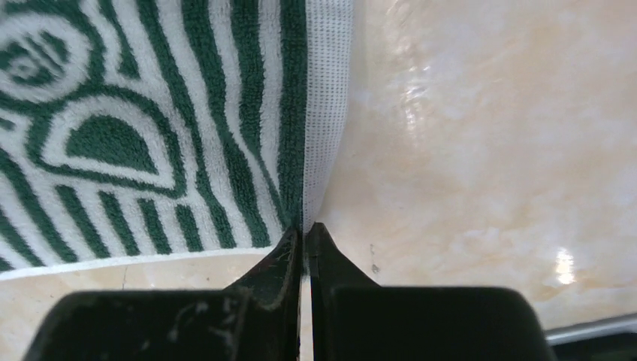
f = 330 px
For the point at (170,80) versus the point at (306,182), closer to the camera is the point at (170,80).
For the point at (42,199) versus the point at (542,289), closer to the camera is the point at (42,199).
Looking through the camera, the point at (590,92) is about 13.5 cm away.
